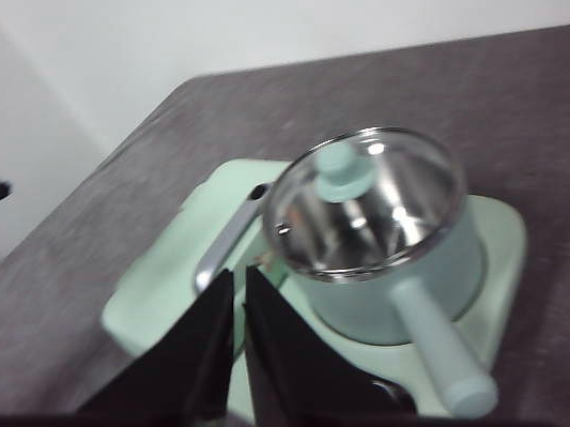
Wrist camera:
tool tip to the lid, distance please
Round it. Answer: 26 cm.
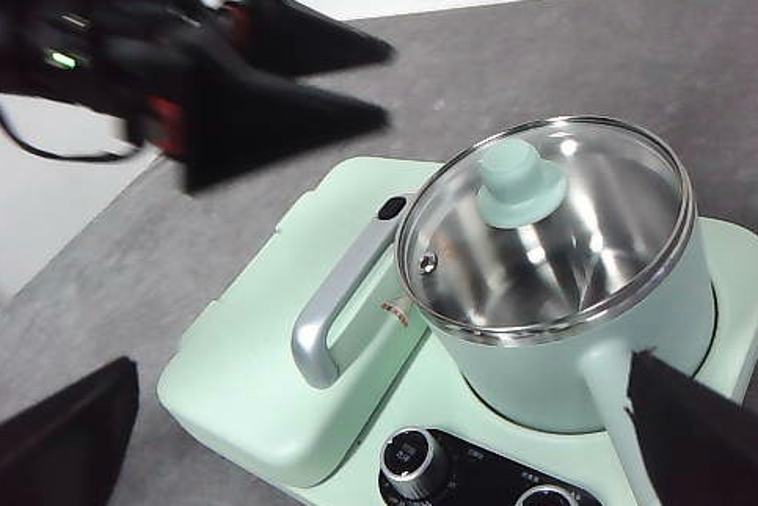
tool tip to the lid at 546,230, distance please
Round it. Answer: 25 cm.
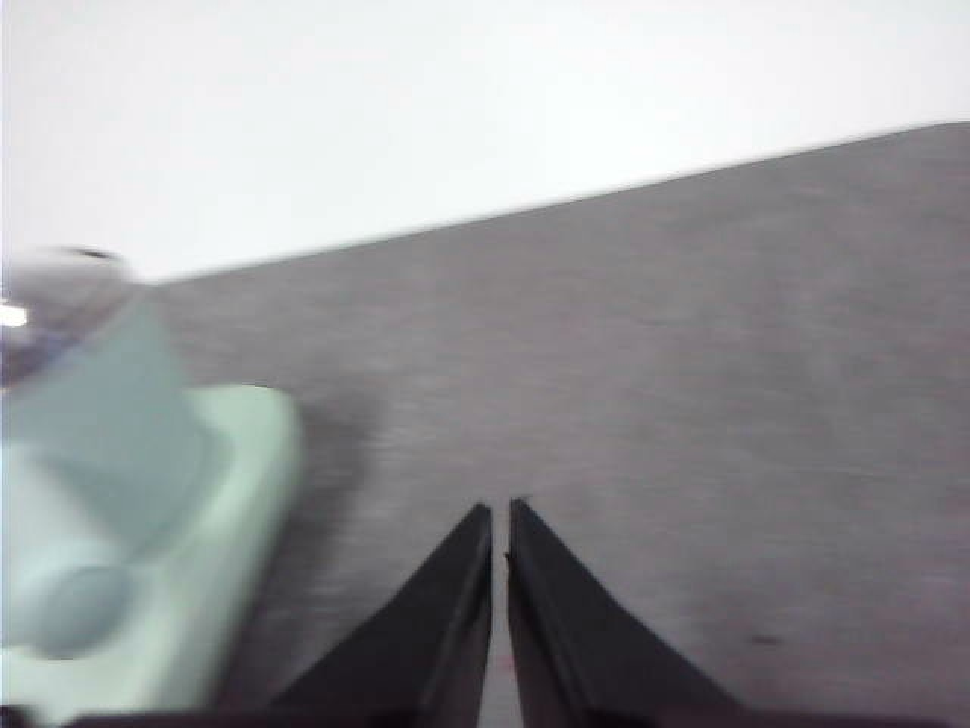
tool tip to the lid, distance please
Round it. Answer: 23 cm.
